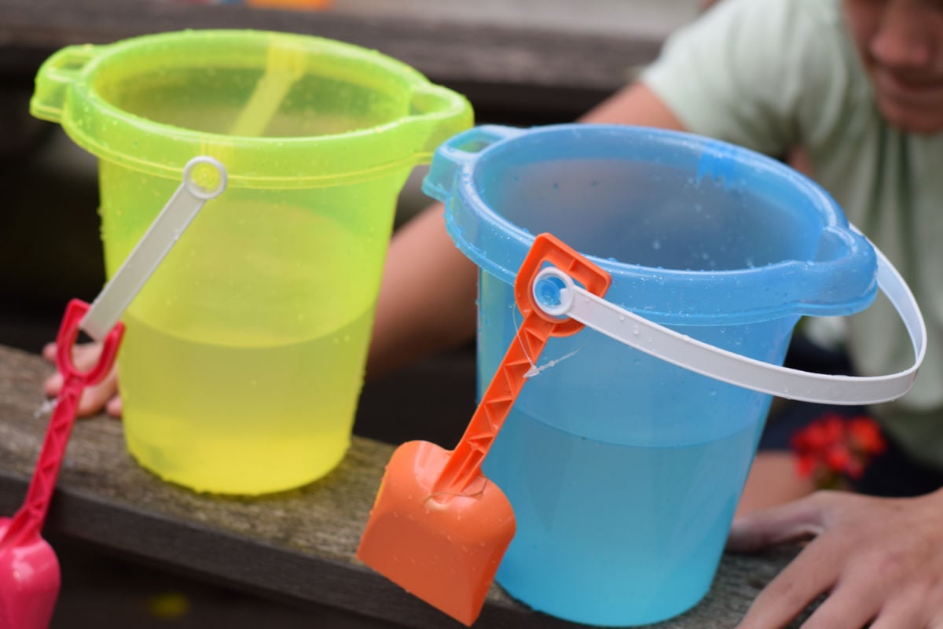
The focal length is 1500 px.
Question: What is the real-world size of the blue bucket lip at pixel (650, 282) at its longest? Reply in plain English.
Answer: End to end, the blue bucket lip at pixel (650, 282) spans about 8.4 in.

Question: Give me the depth of the bucket handle at pixel (732, 363). Reply in plain English.
Answer: The bucket handle at pixel (732, 363) has a depth from the camera of 26.0 in.

Question: Give the true size of the green bucket lip at pixel (264, 150) along its longest axis. Reply in plain English.
Answer: The overall length of the green bucket lip at pixel (264, 150) works out to 8.8 in.

